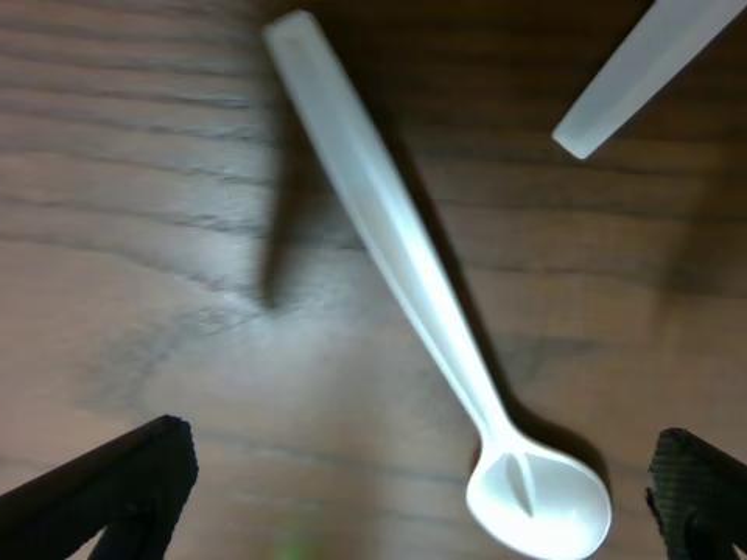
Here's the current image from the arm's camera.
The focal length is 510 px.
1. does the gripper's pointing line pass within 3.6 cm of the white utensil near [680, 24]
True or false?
False
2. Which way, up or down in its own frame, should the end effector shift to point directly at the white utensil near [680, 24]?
In the tool frame, the vertical direction toward the white utensil near [680, 24] is up.
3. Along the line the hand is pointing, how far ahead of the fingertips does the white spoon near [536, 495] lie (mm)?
For the fingertips to be even with the white spoon near [536, 495], the arm must advance 31 mm.
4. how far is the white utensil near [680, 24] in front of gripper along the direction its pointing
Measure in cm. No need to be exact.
Measured along the approach axis, the fingertips are short of the white utensil near [680, 24] by 2 cm.
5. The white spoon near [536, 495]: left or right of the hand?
In the photo, the white spoon near [536, 495] is found to the right of the gripper.
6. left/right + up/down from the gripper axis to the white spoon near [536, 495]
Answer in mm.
The in-plane displacement from the gripper axis to the white spoon near [536, 495] amounts to 33 mm right and 42 mm down.
